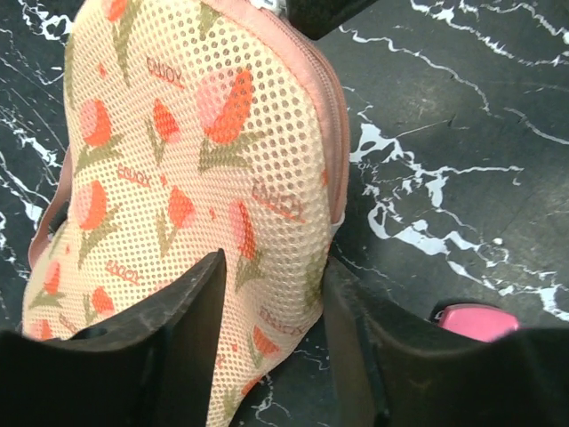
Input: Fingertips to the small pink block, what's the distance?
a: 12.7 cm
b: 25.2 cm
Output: a
